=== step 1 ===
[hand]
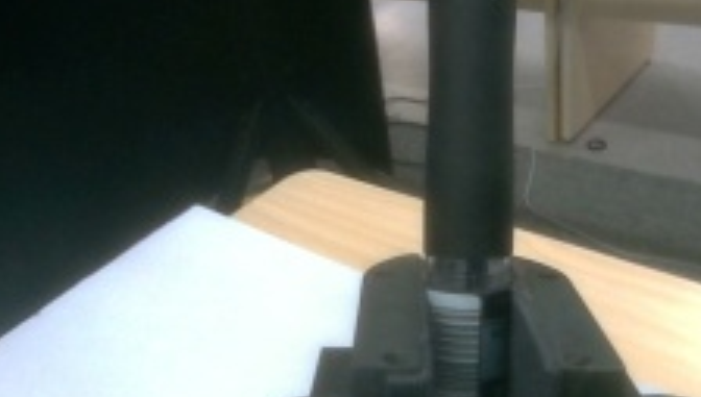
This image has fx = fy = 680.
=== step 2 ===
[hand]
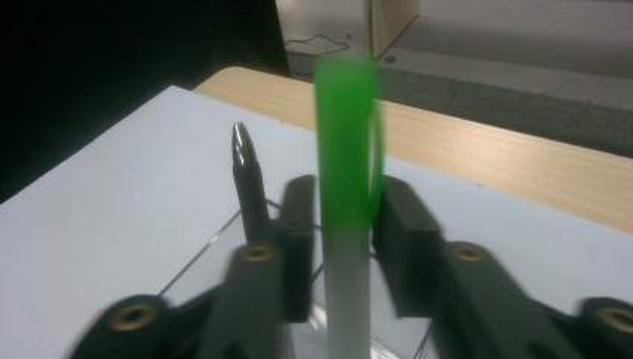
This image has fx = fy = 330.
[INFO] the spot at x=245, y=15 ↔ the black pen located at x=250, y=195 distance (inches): 46.1
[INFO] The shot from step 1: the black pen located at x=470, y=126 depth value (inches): 3.5
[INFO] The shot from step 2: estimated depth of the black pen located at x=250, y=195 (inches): 4.5
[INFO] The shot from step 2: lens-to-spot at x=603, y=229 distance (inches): 8.4
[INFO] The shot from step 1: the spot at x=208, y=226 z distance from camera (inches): 17.6
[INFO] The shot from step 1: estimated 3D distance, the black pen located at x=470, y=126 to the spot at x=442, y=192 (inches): 0.4
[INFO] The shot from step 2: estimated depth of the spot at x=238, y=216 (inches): 10.6
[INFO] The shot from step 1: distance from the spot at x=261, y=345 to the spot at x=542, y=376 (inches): 11.2
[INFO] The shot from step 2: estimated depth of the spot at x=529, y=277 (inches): 7.9
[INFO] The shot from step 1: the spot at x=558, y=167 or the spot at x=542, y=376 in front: spot at x=542, y=376
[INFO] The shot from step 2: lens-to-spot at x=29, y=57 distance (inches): 23.1
